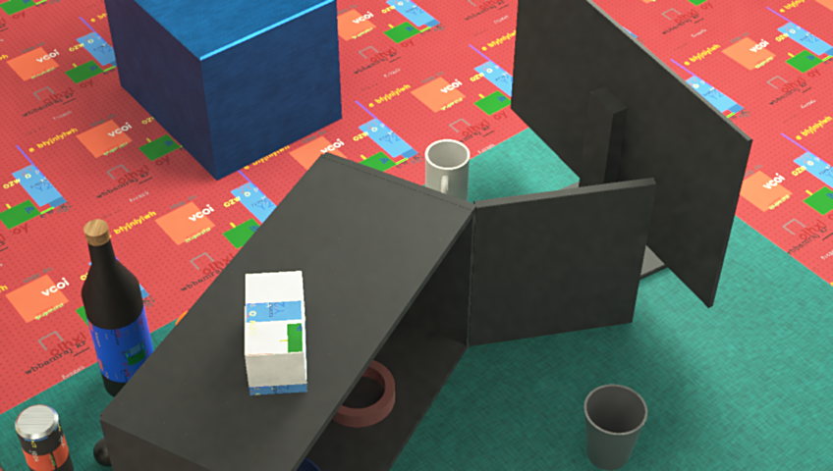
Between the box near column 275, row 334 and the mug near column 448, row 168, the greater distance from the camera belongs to the mug.
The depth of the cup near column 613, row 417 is 181 centimetres.
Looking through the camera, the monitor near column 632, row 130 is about 190 centimetres away.
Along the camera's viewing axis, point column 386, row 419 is 183 centimetres out.
